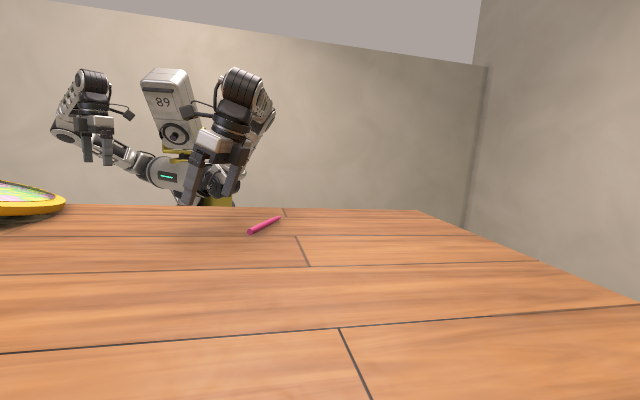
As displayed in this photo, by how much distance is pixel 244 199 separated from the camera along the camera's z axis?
83.06 inches

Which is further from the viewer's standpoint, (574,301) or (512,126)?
(512,126)

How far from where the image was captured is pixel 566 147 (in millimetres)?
1744

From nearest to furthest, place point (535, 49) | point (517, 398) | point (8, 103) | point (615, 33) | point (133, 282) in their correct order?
point (517, 398), point (133, 282), point (615, 33), point (8, 103), point (535, 49)

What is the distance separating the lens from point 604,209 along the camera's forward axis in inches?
61.00

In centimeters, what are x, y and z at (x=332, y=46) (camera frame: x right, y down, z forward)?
(8.6, -105.5, 204.5)

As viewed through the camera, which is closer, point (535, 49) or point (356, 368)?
point (356, 368)

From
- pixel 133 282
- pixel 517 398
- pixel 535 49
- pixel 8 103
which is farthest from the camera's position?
pixel 535 49

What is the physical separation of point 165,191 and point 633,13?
275.0cm

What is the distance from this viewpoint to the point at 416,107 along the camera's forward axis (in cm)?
226.5

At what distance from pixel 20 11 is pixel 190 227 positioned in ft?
6.88

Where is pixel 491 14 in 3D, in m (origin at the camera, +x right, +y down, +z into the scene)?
(1.337, -1.447, 2.320)

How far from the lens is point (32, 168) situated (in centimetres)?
179.5

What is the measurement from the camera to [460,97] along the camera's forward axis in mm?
2330

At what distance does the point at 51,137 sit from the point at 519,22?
313.7 cm

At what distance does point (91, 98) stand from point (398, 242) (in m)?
0.86

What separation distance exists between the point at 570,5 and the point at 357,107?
1349 mm

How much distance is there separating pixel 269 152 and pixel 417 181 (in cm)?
118.9

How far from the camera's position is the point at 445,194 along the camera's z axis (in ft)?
8.09

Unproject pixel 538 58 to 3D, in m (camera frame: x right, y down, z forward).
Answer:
(1.416, -0.917, 1.929)

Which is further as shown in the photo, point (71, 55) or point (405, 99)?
point (405, 99)

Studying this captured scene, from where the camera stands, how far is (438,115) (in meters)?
2.32

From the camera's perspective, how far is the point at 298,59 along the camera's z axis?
6.603 feet
